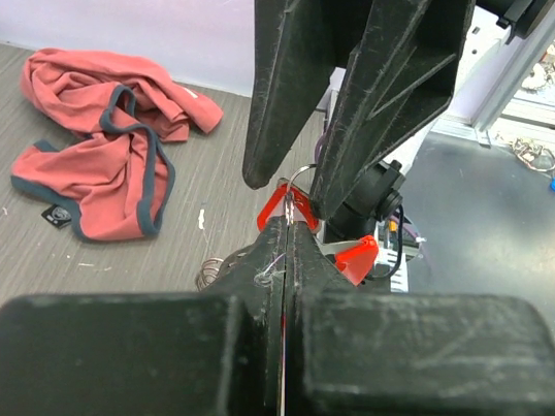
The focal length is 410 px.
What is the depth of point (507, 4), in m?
0.403
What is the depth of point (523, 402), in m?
0.030
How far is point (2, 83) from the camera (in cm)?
65.4
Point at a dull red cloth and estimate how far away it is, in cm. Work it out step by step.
Pixel: (119, 101)
Opposite edges: (31, 101), (172, 180)
Size in the image = √((172 - 31)² + (180 - 101)²) = 162 px
True size ≈ 23.1 cm
Depth = focal length · true size / size in the image = 410 · 23.1 / 162 = 58.5 cm
